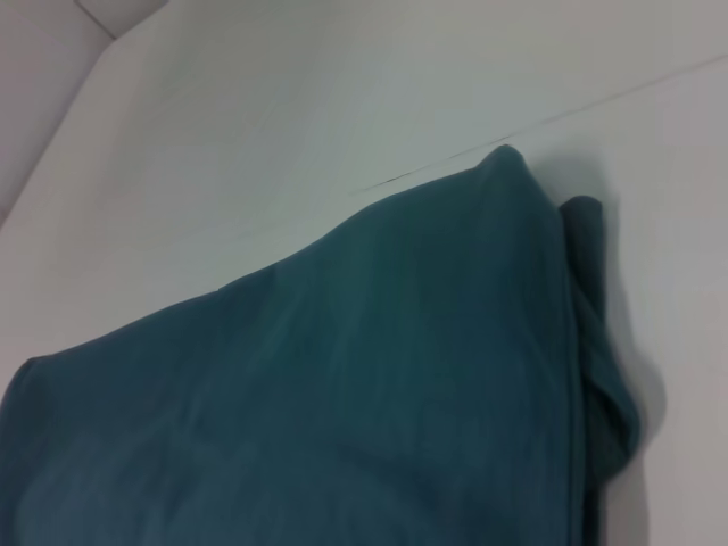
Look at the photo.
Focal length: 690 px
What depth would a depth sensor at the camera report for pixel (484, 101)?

18.0 in

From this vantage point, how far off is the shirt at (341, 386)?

15.0 in

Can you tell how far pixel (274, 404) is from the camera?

16.1 in

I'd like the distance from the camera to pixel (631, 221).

13.0 in

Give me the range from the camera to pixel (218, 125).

28.0 in

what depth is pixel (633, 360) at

11.4 in

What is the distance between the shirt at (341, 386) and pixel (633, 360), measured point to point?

6.2 in

